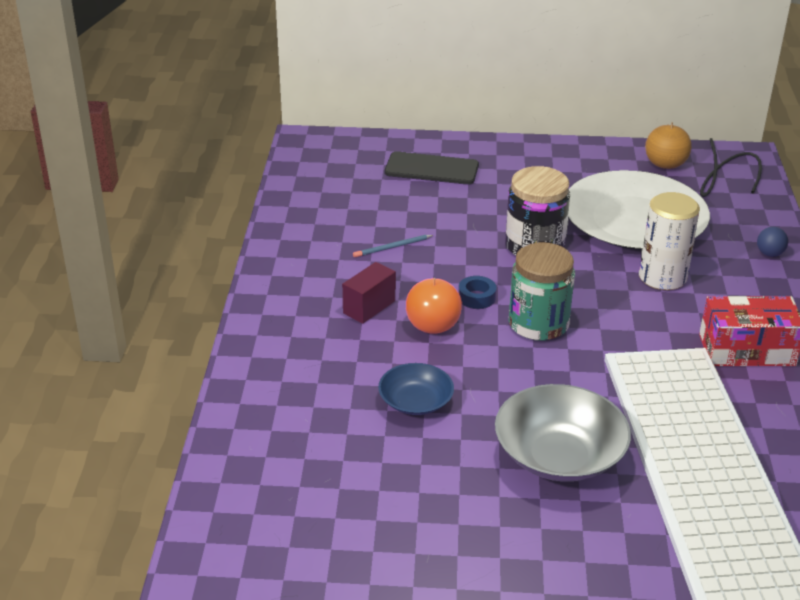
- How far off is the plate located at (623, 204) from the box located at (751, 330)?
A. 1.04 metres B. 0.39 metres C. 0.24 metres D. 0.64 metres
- B. 0.39 metres
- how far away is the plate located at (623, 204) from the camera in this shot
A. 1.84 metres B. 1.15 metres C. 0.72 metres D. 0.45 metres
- A. 1.84 metres
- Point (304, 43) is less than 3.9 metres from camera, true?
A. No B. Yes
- B. Yes
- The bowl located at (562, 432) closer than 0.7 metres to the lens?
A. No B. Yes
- A. No
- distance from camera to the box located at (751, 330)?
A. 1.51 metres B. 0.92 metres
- A. 1.51 metres
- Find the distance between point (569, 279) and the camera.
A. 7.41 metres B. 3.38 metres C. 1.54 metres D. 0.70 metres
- C. 1.54 metres
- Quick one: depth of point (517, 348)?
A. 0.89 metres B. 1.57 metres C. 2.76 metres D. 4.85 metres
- B. 1.57 metres
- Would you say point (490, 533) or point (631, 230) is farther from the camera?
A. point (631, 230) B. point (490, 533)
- A. point (631, 230)
